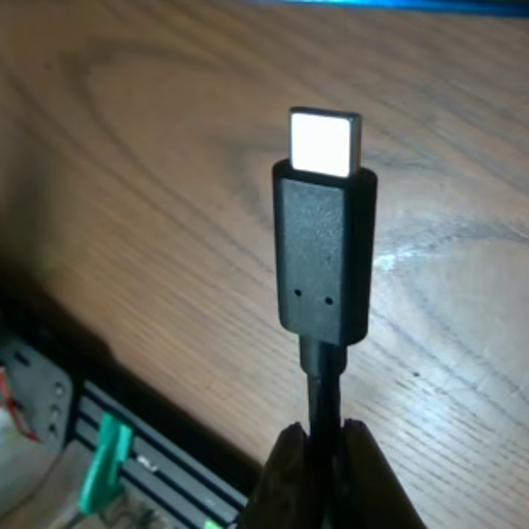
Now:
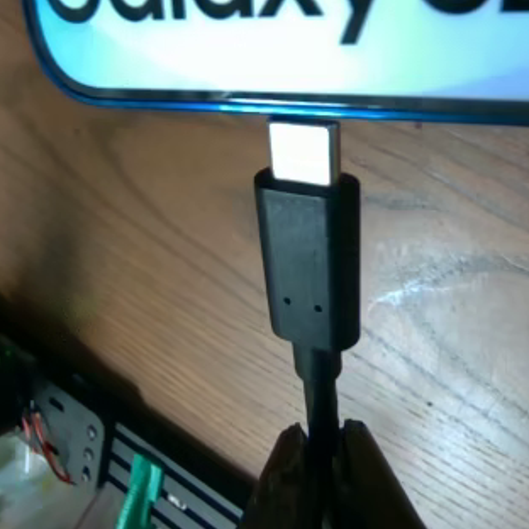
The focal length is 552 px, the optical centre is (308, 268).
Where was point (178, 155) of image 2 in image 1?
[159, 97]
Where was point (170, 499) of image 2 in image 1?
[140, 460]
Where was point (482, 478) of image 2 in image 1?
[465, 452]
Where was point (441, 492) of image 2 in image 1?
[422, 464]
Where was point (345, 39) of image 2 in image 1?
out of view
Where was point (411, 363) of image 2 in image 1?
[399, 332]
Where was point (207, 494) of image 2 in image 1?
[179, 456]
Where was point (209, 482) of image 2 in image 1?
[181, 444]
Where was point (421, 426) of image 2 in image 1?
[405, 397]
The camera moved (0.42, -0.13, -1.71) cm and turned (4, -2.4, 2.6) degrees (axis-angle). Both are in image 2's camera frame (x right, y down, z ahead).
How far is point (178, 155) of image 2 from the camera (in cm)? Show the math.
Same point in image 1: (159, 97)
Lens distortion: small
With the camera's turn undone = (159, 97) rotated by (-4, 2.4, -2.6) degrees = (180, 146)
Disparity in y = 146 - 155 = -9 px, too small to triangulate
Depth: about 30.3 cm
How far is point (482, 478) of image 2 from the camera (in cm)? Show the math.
Same point in image 1: (465, 452)
Lens distortion: small
With the camera's turn undone = (465, 452) rotated by (-4, 2.4, -2.6) degrees = (504, 491)
Disparity in x = 504 - 482 = 22 px
Pixels from centre = 504 - 308 = 196 px
Depth = (focal length * move right - pixels from centre * move ahead) / disparity = (552 * 0.42 - 196 * (-1.71)) / 22 = (231.84 - (-335.16)) / 22 = 567 / 22 = 25.8 cm
